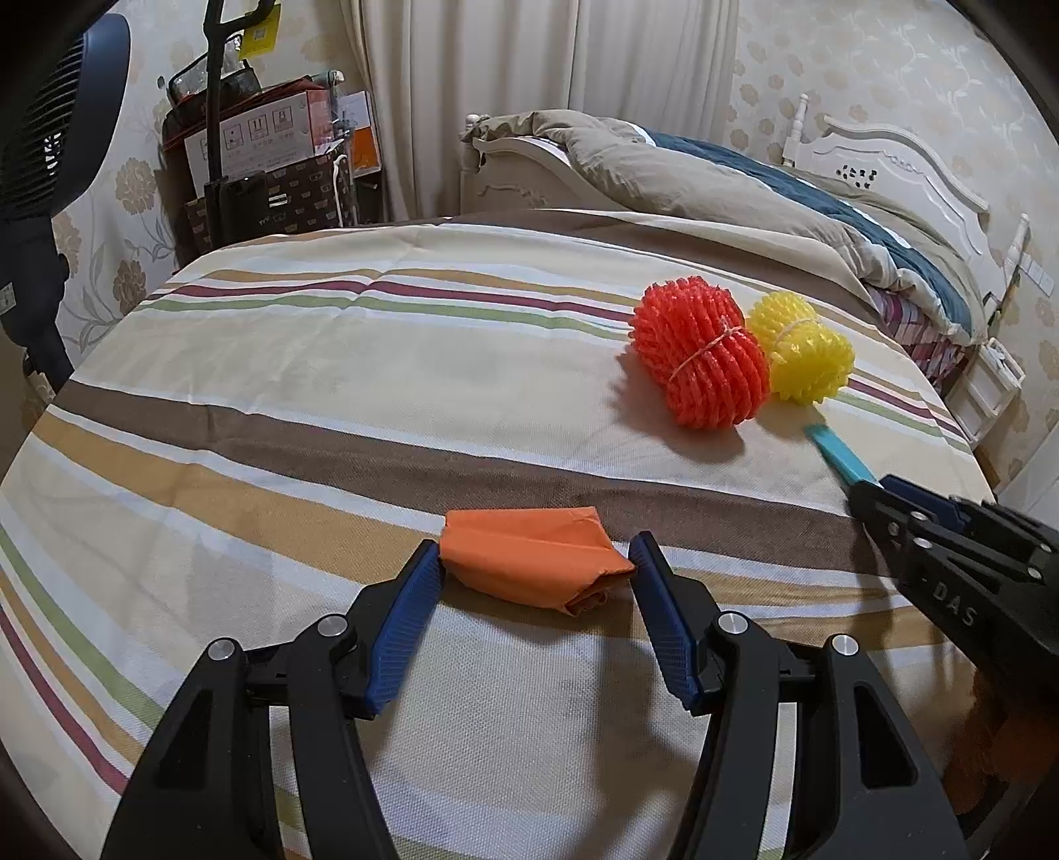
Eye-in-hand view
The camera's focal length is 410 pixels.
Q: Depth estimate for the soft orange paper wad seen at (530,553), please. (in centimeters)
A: 11.2 cm, roughly.
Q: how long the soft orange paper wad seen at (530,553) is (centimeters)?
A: Somewhere around 5.3 cm.
